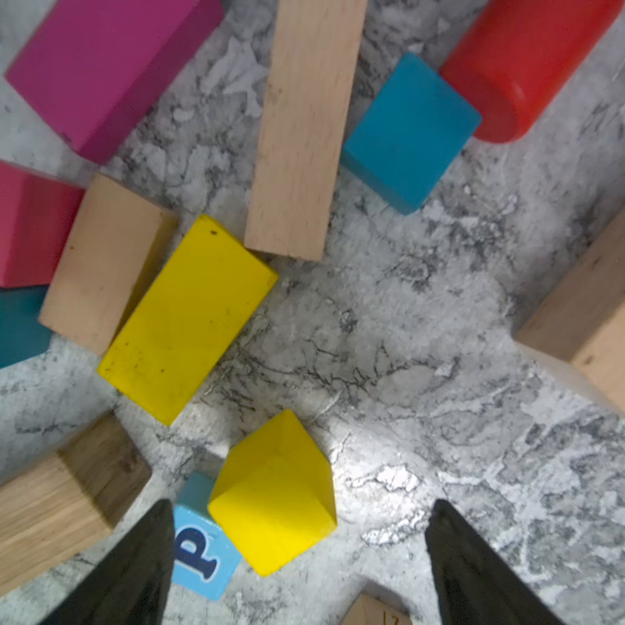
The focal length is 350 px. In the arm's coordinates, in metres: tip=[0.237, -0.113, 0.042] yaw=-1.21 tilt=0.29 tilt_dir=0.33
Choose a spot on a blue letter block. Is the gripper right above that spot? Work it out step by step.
Blue letter block: at (201, 553)
Spot straight below the gripper: (295, 499)
Gap right in the picture ≈ -0.032 m
Gap up in the picture ≈ -0.028 m
Picture right, in the arm's axes = (cos(yaw), sin(yaw)) = (cos(-1.21), sin(-1.21)) = (0.353, -0.936)
Picture up, in the arm's axes = (-sin(yaw), cos(yaw)) = (0.936, 0.353)
Move = gap right × picture right + gap up × picture up = -0.032 × (0.353, -0.936) + (-0.028) × (0.936, 0.353) = (-0.038, 0.020) m
Goal = tip + move = (0.237, -0.113) + (-0.038, 0.020) = (0.199, -0.093) m
Distance to move = √((-0.038)² + 0.020²) = 0.043 m
Lined up (within 0.02 m)? 0.043 ≥ 0.02, so no
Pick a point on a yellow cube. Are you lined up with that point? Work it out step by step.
Yellow cube: at (272, 493)
Spot straight below the gripper: (295, 499)
Gap right in the picture ≈ -0.007 m
Gap up in the picture ≈ 0.002 m
Picture right, in the arm's axes = (cos(yaw), sin(yaw)) = (cos(-1.21), sin(-1.21)) = (0.353, -0.936)
Picture up, in the arm's axes = (-sin(yaw), cos(yaw)) = (0.936, 0.353)
Move = gap right × picture right + gap up × picture up = -0.007 × (0.353, -0.936) + 0.002 × (0.936, 0.353) = (-0.001, 0.007) m
Goal = tip + move = (0.237, -0.113) + (-0.001, 0.007) = (0.236, -0.106) m
Distance to move = √((-0.001)² + 0.007²) = 0.007 m
Lined up (within 0.02 m)? 0.007 < 0.02, so yes
